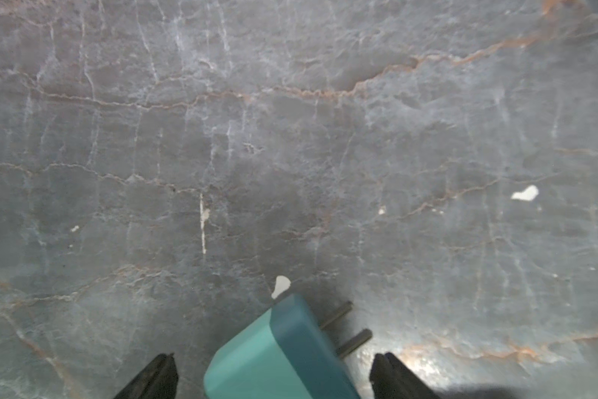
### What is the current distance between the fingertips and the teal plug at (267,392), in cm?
0.9

